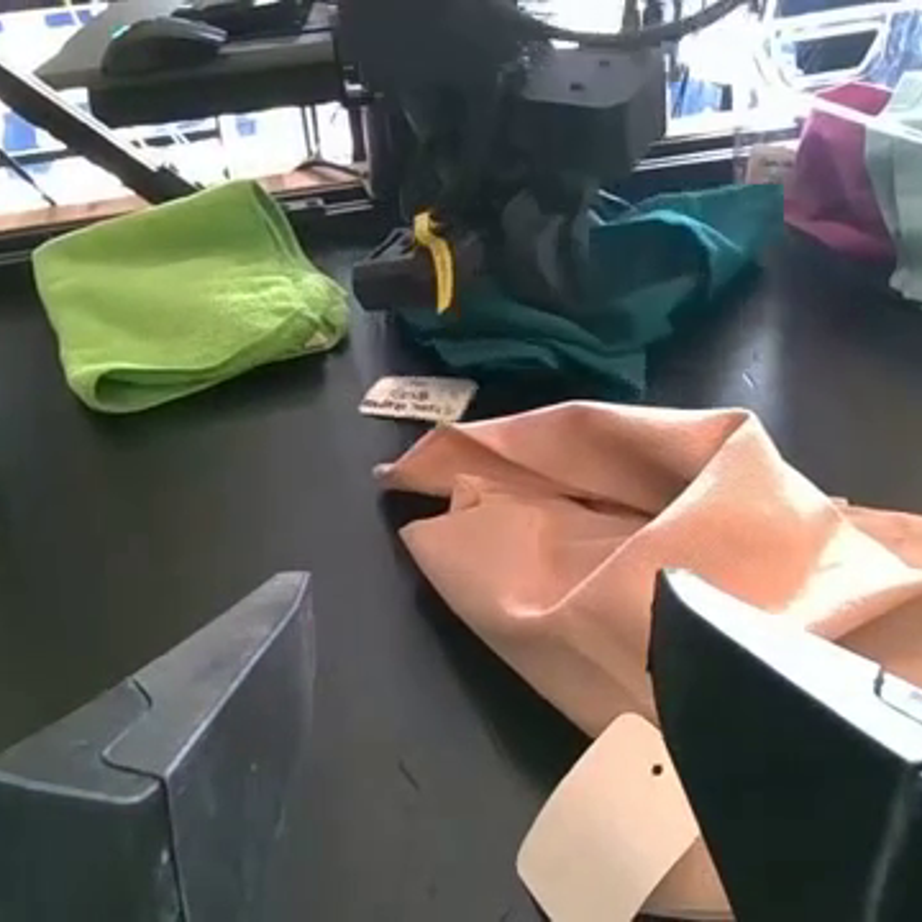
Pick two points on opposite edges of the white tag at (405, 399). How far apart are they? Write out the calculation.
Physical size ≈ 5.0 cm
Edges: (362, 399), (469, 399)
Size in pixels = 469 - 362 = 107 px
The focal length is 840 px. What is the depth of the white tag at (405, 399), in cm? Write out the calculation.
Distance = focal length · physical size / size in pixels = 840 · 5.0 / 107 = 39.3 cm
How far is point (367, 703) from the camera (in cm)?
24.9
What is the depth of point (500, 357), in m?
0.386
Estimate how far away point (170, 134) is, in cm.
86.1
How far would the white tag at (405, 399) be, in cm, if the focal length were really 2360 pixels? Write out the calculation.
Distance = focal length · physical size / size in pixels = 2360 · 5.0 / 107 = 110.3 cm
